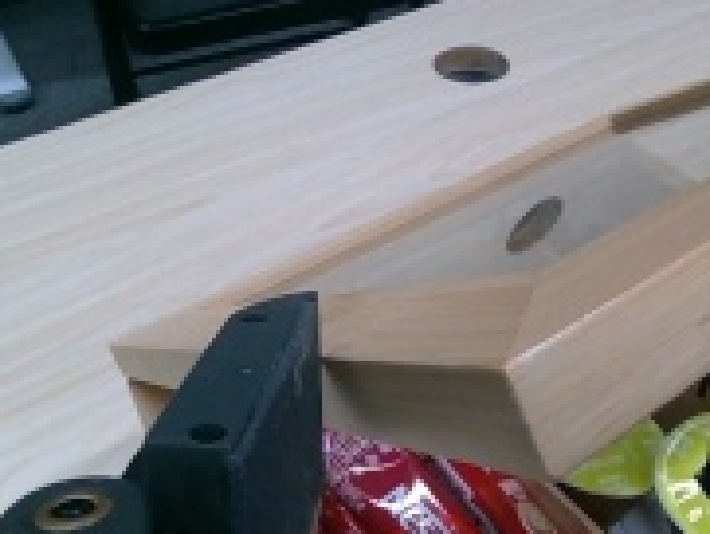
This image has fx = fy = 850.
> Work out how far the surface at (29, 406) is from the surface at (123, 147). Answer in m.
about 0.191 m
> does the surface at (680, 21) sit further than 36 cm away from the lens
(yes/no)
yes
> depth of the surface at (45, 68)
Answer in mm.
about 1924 mm
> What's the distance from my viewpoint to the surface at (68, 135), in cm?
about 52.4 cm
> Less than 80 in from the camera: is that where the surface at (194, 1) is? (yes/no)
yes
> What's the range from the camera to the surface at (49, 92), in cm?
about 185.1 cm
